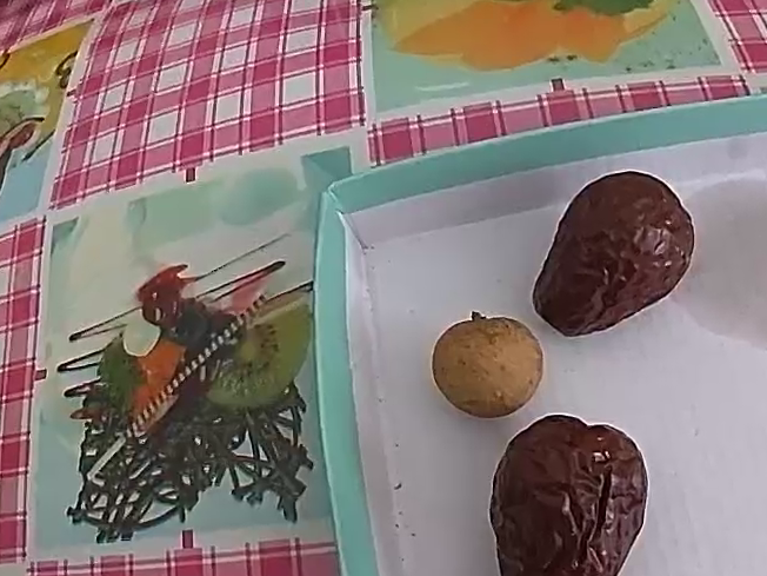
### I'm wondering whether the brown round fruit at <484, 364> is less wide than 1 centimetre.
No.

